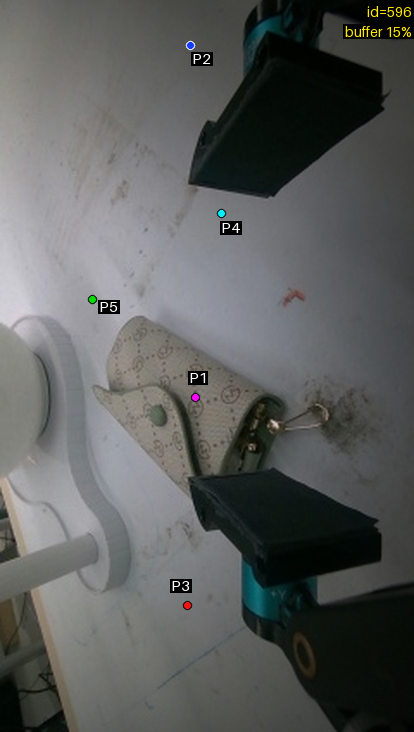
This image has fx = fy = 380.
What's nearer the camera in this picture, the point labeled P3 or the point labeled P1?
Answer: The point labeled P1
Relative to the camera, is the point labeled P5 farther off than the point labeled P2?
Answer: Yes
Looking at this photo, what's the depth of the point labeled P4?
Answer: 19.4 centimetres
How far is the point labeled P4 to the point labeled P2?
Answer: 10.6 centimetres
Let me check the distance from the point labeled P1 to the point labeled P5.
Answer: 15.3 centimetres
